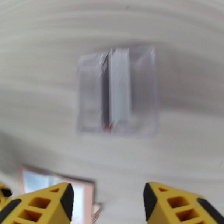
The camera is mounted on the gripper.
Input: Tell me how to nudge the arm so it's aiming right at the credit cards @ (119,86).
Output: Right: 0.6 centimetres, then up: 3.5 centimetres
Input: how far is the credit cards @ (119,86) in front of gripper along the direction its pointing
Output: 10.1 centimetres
